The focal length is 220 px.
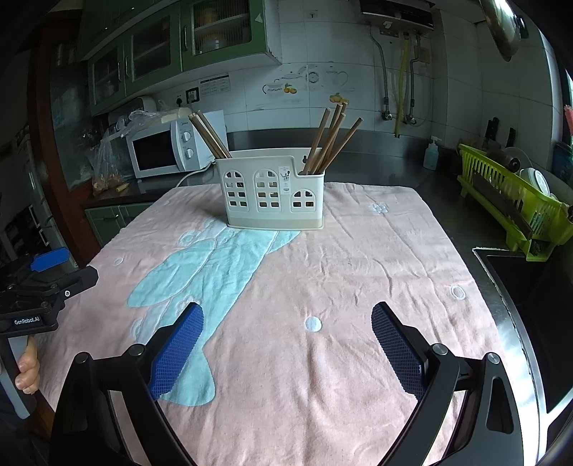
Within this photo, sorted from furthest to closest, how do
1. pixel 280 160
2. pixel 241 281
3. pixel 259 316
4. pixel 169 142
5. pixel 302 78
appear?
pixel 302 78 → pixel 169 142 → pixel 280 160 → pixel 241 281 → pixel 259 316

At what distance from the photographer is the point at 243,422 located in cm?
15.7

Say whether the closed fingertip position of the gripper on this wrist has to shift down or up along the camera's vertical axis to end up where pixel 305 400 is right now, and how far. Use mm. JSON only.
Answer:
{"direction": "down", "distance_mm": 116}

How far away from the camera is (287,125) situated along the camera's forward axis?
1.018 metres

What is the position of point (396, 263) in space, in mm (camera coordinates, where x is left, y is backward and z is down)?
(-178, -321, 31)

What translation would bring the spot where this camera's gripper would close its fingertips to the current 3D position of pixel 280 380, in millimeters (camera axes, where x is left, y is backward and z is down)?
(6, -66, 103)

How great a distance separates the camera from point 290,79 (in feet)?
2.843

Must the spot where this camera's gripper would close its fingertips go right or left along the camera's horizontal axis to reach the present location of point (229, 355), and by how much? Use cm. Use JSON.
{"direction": "left", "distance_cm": 6.5}

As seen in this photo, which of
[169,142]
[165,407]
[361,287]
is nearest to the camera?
[165,407]

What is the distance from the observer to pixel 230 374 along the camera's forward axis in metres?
0.201

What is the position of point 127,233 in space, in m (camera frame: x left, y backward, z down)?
(0.406, -0.460, -0.028)

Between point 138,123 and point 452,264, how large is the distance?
4.058 feet

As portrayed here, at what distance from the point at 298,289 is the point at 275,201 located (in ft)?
0.552

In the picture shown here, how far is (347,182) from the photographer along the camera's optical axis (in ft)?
1.961

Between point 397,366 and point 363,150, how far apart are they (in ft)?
3.711

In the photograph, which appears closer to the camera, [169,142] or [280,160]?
[280,160]

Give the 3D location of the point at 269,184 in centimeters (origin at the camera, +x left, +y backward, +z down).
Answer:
(2.7, -37.0, -10.2)

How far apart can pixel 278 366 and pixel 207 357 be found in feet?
0.269

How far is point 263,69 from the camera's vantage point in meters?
0.847

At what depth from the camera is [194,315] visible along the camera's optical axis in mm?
102

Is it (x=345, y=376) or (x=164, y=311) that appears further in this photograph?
(x=164, y=311)

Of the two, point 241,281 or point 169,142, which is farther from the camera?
point 169,142

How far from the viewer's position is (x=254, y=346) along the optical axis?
0.230 m

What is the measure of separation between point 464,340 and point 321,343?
19.1cm

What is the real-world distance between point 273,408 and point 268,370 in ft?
0.144

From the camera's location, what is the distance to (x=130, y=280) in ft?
1.054

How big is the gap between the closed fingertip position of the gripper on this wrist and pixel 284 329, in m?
0.135
